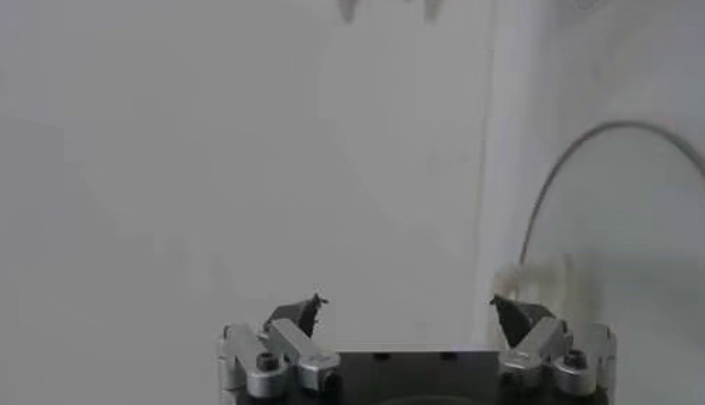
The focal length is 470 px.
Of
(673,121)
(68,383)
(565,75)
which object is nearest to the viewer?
(673,121)

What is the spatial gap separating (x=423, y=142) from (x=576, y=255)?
0.346 meters

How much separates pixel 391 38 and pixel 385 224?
0.862 feet

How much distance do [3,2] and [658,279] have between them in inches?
31.11

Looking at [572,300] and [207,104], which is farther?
[207,104]

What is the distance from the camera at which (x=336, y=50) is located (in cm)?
65.4

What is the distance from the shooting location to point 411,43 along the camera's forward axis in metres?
0.657

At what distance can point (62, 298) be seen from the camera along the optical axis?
622 mm

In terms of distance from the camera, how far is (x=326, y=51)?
653 mm

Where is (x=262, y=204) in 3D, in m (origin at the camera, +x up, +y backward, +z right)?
(-0.003, -0.637, -0.120)

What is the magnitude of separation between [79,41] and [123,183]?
0.200 meters

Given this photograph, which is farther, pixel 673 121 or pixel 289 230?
pixel 289 230

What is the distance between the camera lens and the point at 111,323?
0.621 meters

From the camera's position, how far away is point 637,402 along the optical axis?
0.253 m

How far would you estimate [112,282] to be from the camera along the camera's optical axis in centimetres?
62.4

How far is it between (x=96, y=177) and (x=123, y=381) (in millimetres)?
266

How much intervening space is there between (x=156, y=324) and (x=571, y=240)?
0.521 m

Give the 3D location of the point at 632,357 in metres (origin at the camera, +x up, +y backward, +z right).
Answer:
(-0.090, -0.260, 0.163)

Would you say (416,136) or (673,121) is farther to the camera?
(416,136)

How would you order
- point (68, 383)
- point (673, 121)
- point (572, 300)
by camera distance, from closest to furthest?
point (673, 121), point (572, 300), point (68, 383)

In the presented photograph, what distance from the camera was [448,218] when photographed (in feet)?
2.115

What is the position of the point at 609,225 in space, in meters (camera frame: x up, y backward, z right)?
(-0.015, -0.295, 0.169)

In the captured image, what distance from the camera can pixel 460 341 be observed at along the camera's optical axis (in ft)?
2.091
